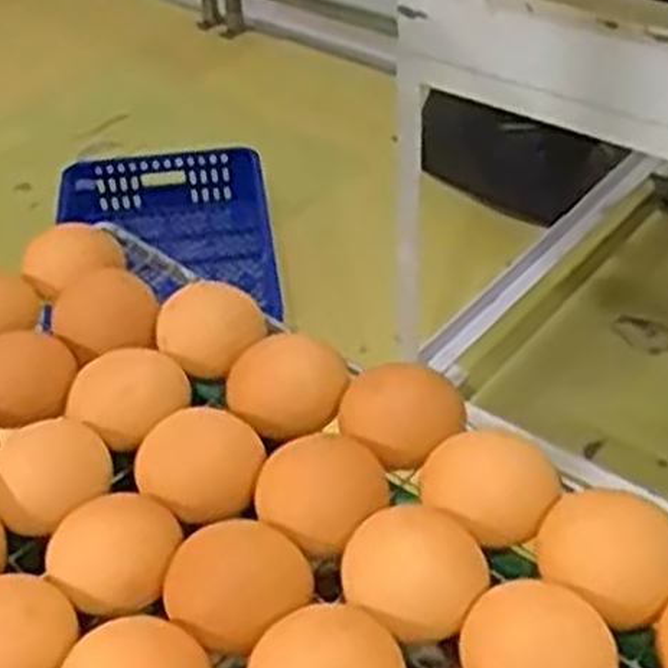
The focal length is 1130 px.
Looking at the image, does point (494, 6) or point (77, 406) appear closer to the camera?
point (77, 406)

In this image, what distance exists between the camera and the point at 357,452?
2.401 feet

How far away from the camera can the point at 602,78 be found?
1326mm

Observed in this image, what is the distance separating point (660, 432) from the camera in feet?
6.469

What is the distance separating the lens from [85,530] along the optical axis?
2.281ft

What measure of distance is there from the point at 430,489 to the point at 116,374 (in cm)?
23.6

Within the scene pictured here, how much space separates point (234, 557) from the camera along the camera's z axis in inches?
25.92

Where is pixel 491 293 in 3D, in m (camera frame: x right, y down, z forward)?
(0.273, -0.071, 1.974)

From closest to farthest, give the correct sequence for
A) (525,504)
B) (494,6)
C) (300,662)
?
(300,662)
(525,504)
(494,6)

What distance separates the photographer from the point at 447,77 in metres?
1.471

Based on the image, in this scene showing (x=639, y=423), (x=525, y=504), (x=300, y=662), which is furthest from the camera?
(x=639, y=423)

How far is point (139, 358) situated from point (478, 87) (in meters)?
0.813

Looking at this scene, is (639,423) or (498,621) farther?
(639,423)

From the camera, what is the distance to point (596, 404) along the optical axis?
6.691ft

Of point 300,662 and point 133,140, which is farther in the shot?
point 133,140

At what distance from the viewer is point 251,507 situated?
2.321 ft

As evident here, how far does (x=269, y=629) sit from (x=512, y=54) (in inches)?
36.46

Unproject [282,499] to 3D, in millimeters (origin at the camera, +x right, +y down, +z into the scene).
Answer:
(-33, 102, 714)

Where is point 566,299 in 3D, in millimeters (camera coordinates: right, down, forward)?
(441, -68, 2171)

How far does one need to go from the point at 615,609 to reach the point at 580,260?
5.174 feet

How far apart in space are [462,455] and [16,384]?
308mm

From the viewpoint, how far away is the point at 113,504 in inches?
27.72

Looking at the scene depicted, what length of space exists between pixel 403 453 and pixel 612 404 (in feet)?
4.511
